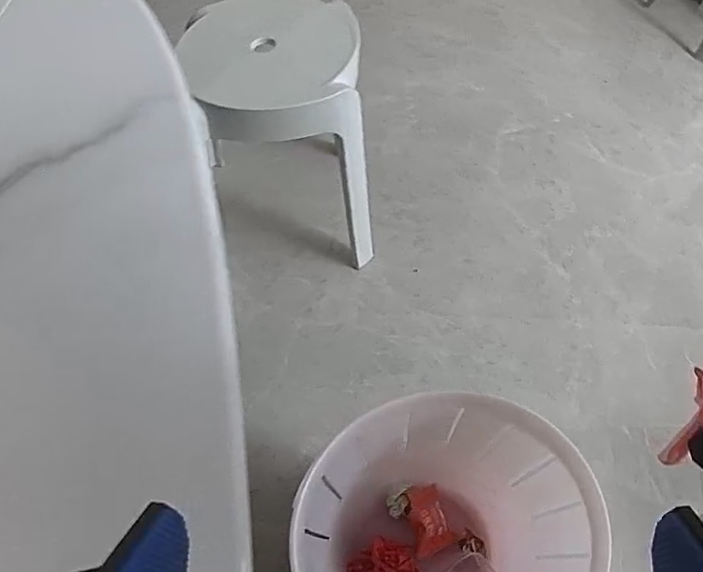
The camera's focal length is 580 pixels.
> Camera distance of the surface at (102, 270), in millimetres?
Its depth is about 246 millimetres.
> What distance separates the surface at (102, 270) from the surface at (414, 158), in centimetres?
About 104.4 centimetres, straight-line.
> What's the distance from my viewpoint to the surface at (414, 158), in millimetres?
It's roughly 1225 millimetres from the lens.
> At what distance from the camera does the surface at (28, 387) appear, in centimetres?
Looks like 22.1 centimetres.
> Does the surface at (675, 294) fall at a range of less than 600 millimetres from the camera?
no
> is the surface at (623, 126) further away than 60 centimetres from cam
yes
